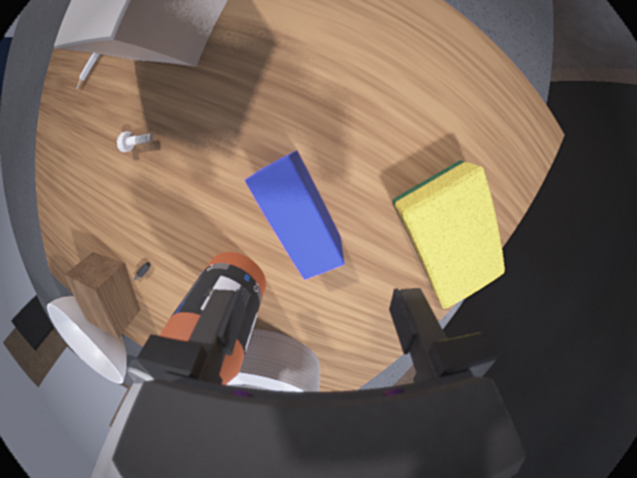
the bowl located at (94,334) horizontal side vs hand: left
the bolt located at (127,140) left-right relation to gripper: left
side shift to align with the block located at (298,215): left 1 centimeter
